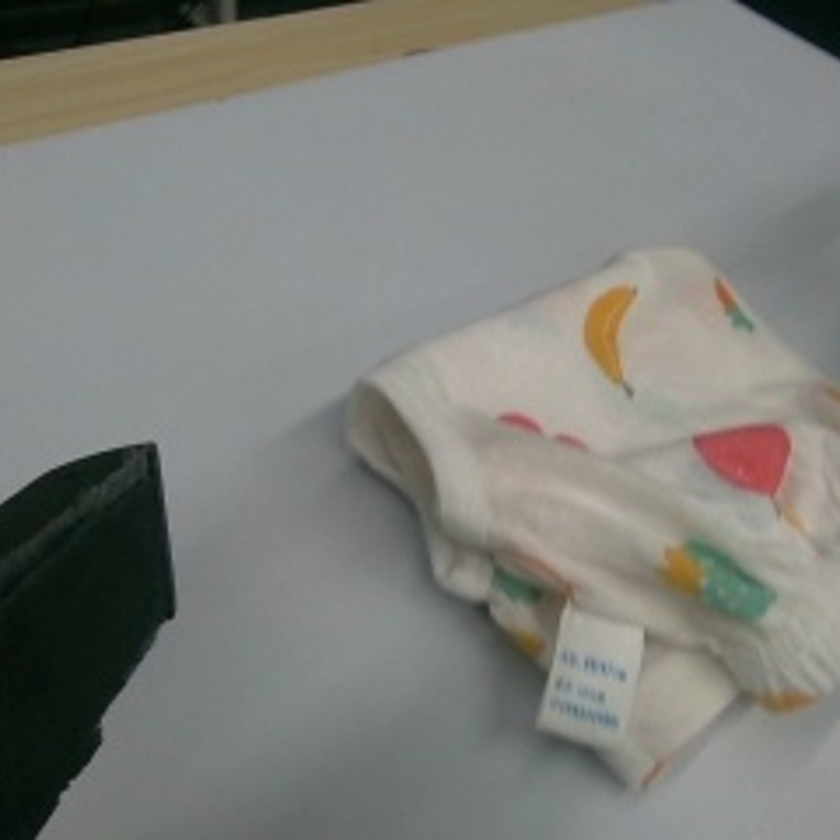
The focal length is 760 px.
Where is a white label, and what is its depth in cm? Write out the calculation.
Location: (600, 645)
Edge pixels: (578, 738), (605, 622)
Span in the image = √((605 − 578)² + (738 − 622)²) = 119 px
Real span ≈ 2.6 cm
Depth = focal length × real span ÷ span in the image = 760 × 2.6 ÷ 119 = 16.6 cm
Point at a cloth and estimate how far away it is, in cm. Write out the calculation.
Location: (645, 477)
Edge pixels: (495, 315), (838, 679)
Span in the image = √((838 − 495)² + (679 − 315)²) = 500 px
Real span ≈ 13.2 cm
Depth = focal length × real span ÷ span in the image = 760 × 13.2 ÷ 500 = 20.1 cm
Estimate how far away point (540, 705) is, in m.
0.18
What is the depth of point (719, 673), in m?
0.19
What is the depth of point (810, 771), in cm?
17.9
